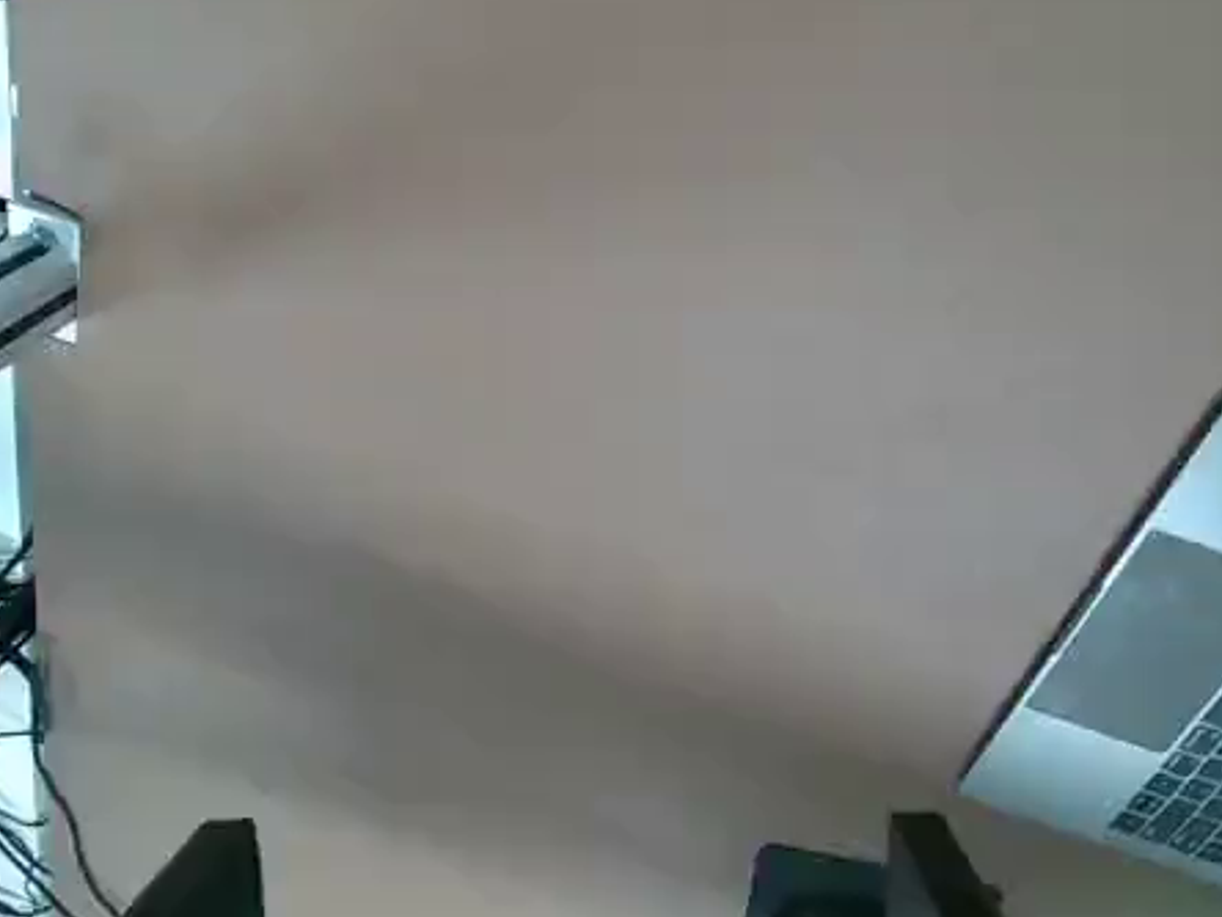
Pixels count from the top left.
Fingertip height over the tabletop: 15 inches
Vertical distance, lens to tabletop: 19 inches
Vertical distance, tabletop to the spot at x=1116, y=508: 0 inches
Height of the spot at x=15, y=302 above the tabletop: 2 inches
